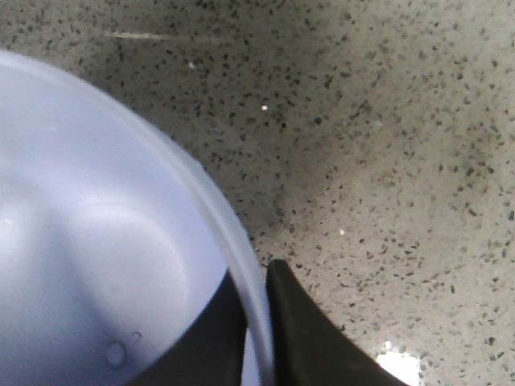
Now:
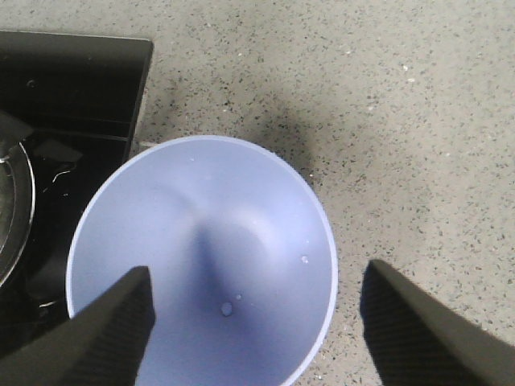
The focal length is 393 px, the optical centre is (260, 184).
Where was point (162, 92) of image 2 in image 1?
out of view
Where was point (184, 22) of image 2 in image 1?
out of view
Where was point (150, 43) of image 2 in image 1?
out of view
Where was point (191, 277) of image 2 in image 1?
[56, 309]
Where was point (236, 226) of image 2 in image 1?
[121, 220]
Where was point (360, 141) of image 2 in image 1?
[361, 31]
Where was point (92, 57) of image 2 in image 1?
out of view
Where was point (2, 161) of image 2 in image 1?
out of view
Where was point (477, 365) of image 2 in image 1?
on the gripper
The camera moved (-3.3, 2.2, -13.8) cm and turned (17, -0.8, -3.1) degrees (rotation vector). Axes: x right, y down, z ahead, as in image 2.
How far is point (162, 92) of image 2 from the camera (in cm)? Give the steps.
Same point in image 1: out of view, so can't triangulate
Depth ≈ 32.4 cm
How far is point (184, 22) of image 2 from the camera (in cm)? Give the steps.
Same point in image 1: out of view, so can't triangulate
Depth ≈ 33.8 cm
